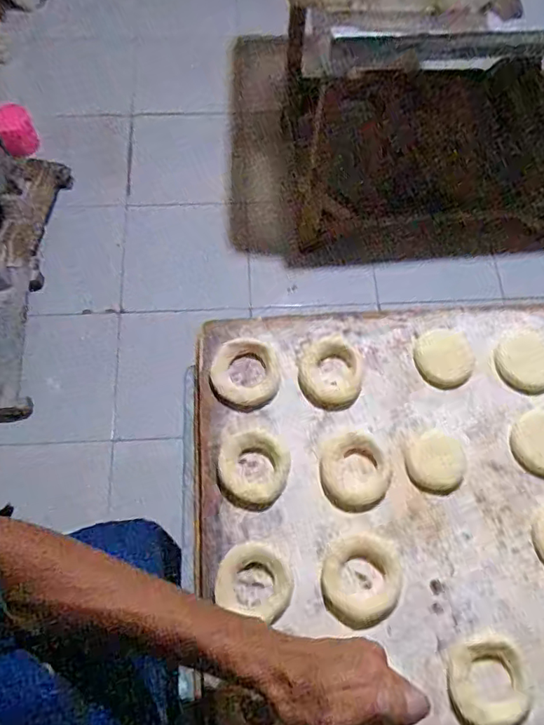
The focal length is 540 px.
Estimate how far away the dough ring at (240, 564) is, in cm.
48.6
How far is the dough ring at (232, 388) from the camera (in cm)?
57.8
